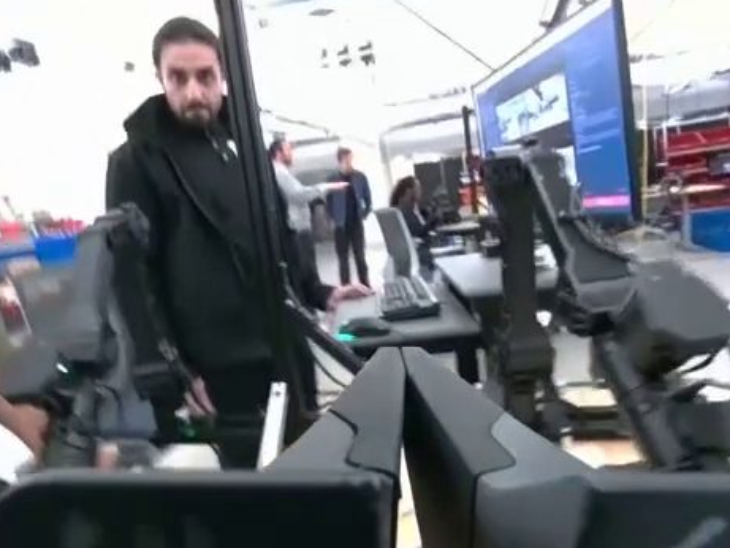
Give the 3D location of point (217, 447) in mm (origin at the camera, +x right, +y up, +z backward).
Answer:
(-258, -303, -886)

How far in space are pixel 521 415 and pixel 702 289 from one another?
0.404 m

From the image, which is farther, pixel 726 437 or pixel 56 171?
pixel 56 171

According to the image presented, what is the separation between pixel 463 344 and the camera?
1.164 metres

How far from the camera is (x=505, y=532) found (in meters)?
0.052

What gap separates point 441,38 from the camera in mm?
4573

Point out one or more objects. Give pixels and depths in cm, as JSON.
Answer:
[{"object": "large screen", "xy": [559, 110], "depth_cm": 120.4}]

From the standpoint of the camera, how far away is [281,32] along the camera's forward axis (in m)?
4.526

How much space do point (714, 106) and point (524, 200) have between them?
5180mm

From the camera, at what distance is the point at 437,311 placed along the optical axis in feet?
4.207

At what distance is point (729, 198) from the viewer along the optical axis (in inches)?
189.01

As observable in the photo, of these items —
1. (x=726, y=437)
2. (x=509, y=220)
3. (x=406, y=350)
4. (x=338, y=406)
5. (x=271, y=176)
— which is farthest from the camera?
(x=271, y=176)

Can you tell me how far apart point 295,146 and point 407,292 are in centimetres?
347.3

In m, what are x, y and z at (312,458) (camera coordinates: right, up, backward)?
(-0.006, -0.022, -0.061)

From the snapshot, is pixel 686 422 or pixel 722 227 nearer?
pixel 686 422

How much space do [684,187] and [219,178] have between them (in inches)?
203.73

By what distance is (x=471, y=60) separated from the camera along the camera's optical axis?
4621 mm

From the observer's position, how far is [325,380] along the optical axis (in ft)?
2.981
